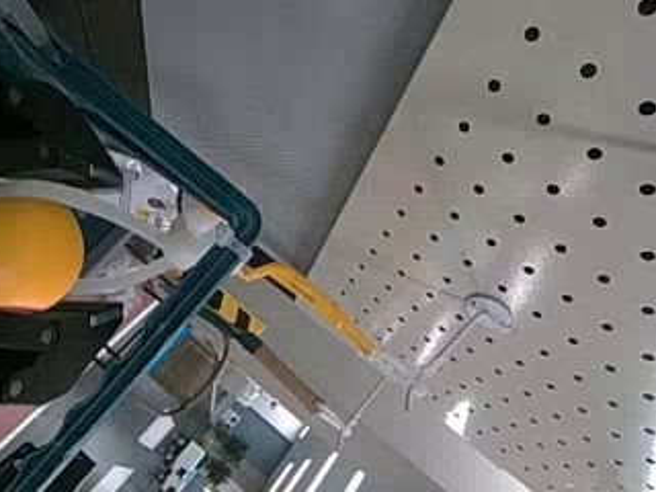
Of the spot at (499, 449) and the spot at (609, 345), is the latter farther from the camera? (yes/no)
No
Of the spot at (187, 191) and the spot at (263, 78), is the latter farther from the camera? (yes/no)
Yes
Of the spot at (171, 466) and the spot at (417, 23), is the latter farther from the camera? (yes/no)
No
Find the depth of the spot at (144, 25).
About 16.1 in from the camera.
